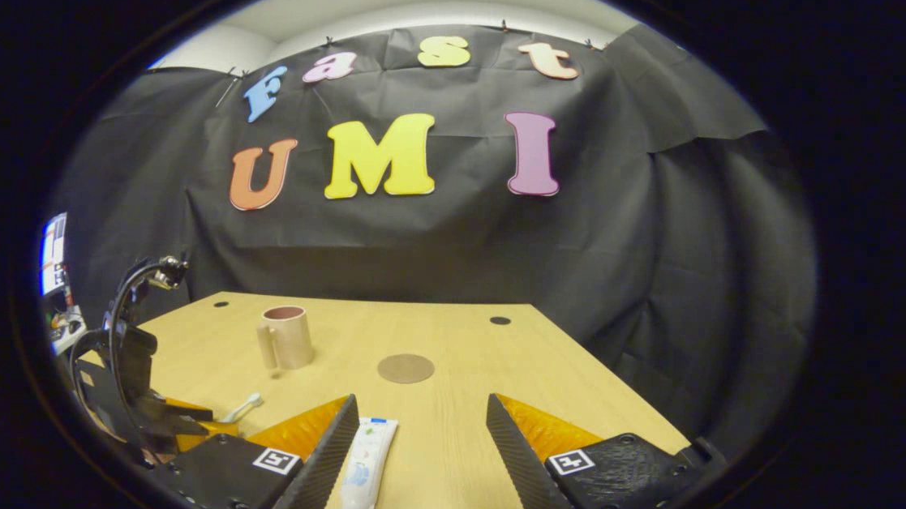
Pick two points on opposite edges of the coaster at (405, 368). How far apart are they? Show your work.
Actual span ~ 8.9 cm
Opposite edges: (378, 369), (434, 369)
Span in the image = 434 - 378 = 56 px
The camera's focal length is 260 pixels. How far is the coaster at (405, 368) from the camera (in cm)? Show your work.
Distance = focal length * actual span / span in the image = 260 * 8.9 / 56 = 41.3 cm
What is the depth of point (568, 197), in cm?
64.2
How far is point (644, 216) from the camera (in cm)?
57.0
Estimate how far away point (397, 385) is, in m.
0.348
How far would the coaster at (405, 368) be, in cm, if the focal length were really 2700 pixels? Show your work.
Distance = focal length * actual span / span in the image = 2700 * 8.9 / 56 = 429.1 cm
